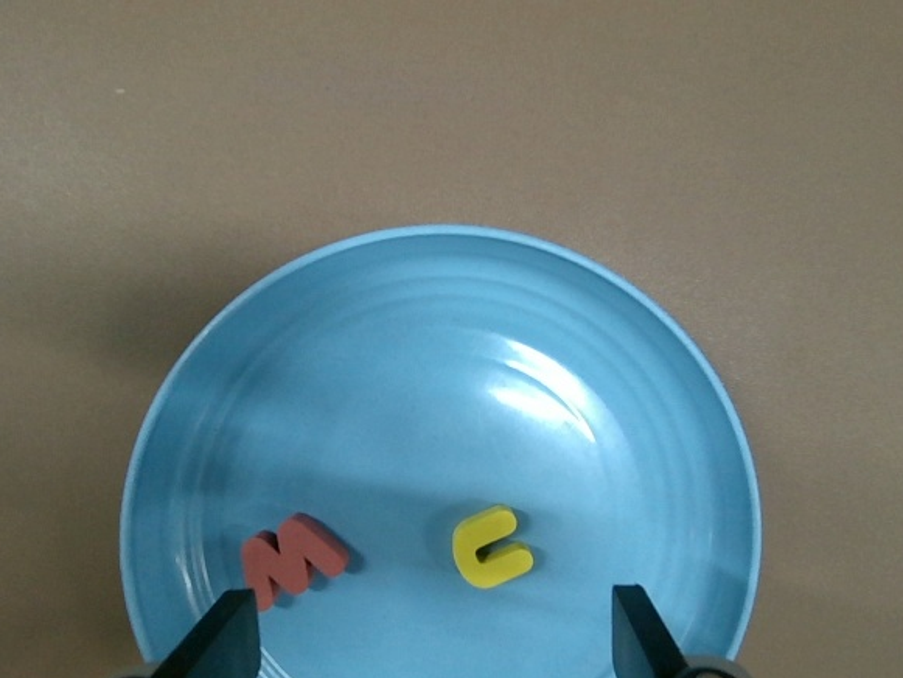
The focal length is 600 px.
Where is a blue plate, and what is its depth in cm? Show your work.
Location: (628, 389)
Edges: (126, 485), (757, 485)
Apparent size = 757 - 126 = 631 px
Real size ≈ 19.0 cm
Depth = focal length · real size / apparent size = 600 · 19.0 / 631 = 18.1 cm
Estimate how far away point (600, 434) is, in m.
0.204
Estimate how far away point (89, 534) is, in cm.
20.3
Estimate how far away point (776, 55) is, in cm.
20.3
